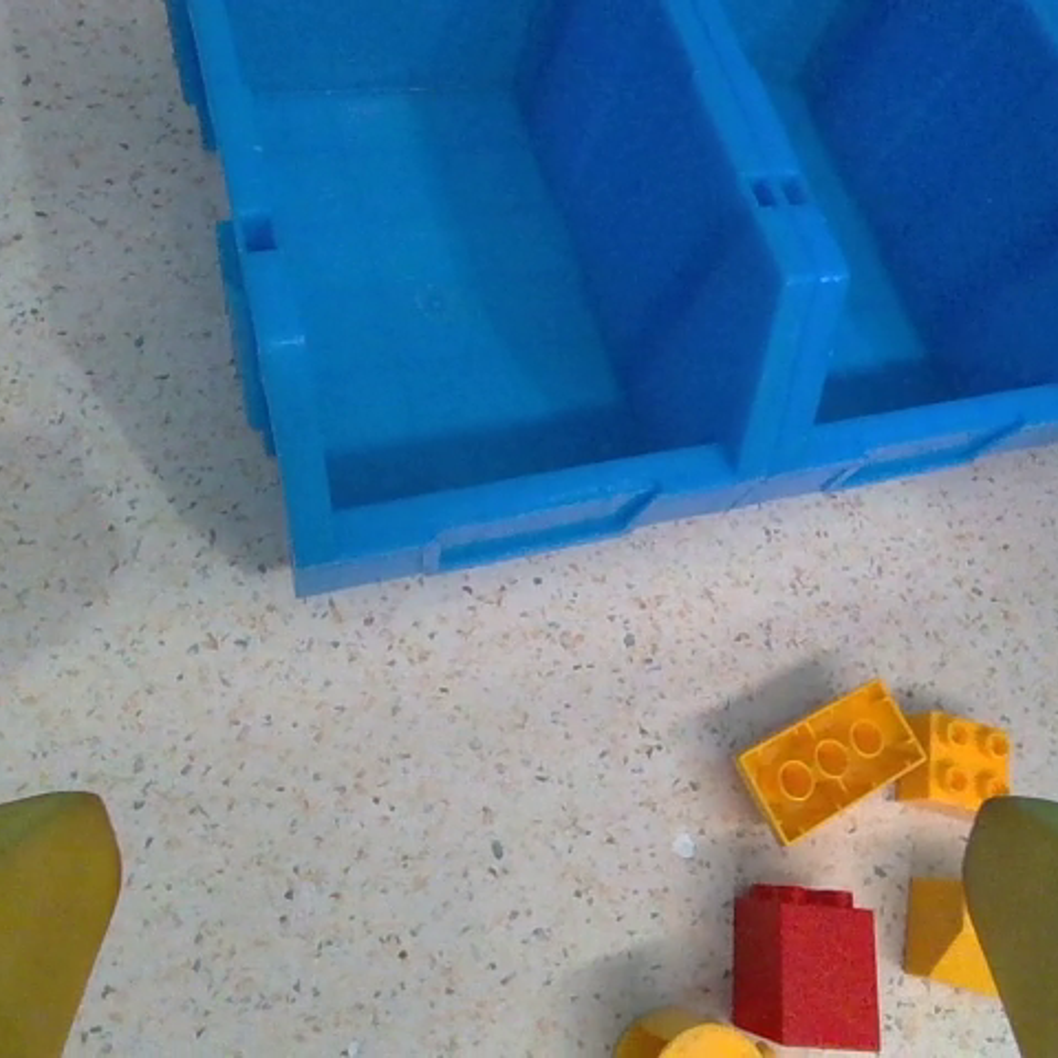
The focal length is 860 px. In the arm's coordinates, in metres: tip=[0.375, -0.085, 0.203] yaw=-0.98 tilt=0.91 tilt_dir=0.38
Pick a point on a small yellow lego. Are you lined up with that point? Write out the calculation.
Small yellow lego: pixel (944, 953)
Where the gripper would land if lowered straight down: (385, 877)
Error right in the image ≈ 0.179 m
Error up in the image ≈ -0.021 m
Image right, in the arm's axes = (cos(yaw), sin(yaw)) = (cos(-0.98), sin(-0.98)) = (0.557, -0.830)
Image up, in the arm's axes = (-sin(yaw), cos(yaw)) = (0.830, 0.557)
Move = error right × image right + error up × image up = 0.179 × (0.557, -0.830) + (-0.021) × (0.830, 0.557) = (0.082, -0.160) m
Target = tip + move = (0.375, -0.085) + (0.082, -0.160) = (0.457, -0.245) m
Length of the move = √(0.082² + (-0.160)²) = 0.180 m
Lined up (within 0.02 m)? 0.180 ≥ 0.02, so no
